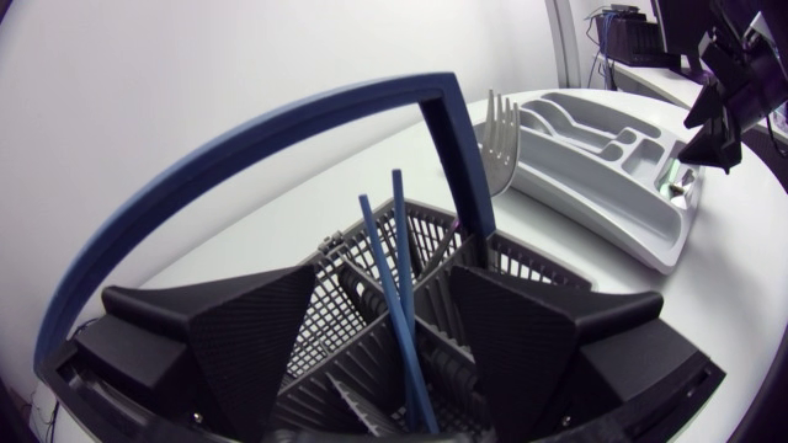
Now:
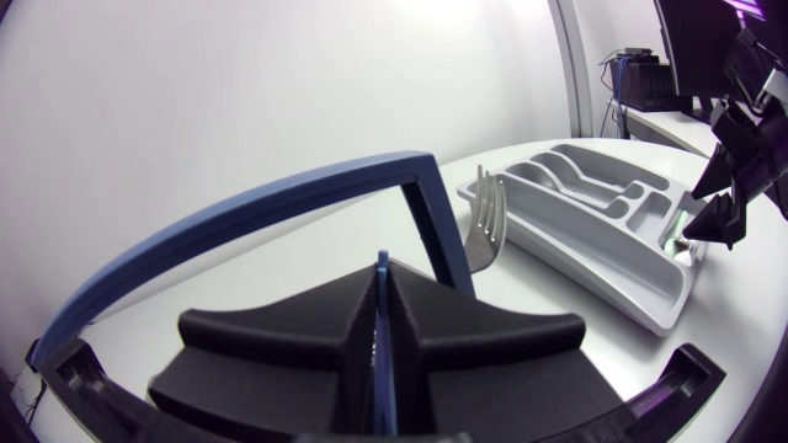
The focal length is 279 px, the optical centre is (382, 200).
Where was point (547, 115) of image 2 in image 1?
[533, 66]
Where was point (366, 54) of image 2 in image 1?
[349, 11]
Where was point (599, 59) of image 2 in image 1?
[584, 14]
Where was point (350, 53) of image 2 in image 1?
[332, 11]
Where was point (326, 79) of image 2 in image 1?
[310, 38]
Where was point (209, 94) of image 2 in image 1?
[192, 65]
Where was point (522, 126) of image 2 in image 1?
[509, 77]
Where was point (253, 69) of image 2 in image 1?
[234, 35]
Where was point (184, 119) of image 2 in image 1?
[167, 94]
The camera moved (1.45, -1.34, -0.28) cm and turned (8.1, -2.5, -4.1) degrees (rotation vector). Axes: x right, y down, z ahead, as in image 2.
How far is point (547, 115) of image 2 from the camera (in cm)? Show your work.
Match in image 1: (533, 66)
Lens distortion: too large to triangulate
Estimated depth ≈ 88.5 cm
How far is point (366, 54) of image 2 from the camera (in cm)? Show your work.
Match in image 1: (349, 11)
Lens distortion: too large to triangulate
Estimated depth ≈ 57.5 cm
